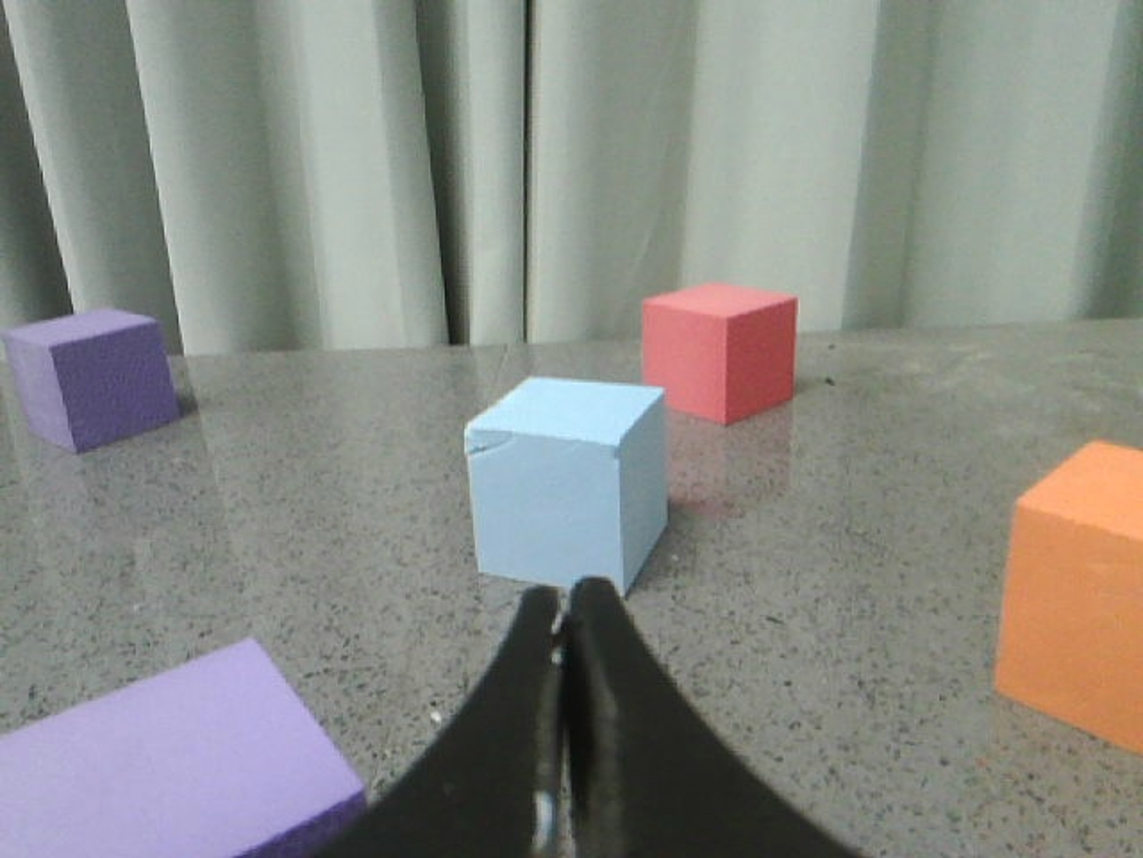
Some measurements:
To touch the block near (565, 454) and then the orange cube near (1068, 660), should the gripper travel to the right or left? right
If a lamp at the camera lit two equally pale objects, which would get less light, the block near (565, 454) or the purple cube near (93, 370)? the purple cube
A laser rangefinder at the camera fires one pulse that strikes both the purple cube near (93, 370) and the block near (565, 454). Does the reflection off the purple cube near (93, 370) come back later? yes
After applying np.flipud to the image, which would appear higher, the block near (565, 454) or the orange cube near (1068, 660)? the orange cube
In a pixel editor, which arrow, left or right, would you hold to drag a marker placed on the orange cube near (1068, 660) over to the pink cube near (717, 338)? left
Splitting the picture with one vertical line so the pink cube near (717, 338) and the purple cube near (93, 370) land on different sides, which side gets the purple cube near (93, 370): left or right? left
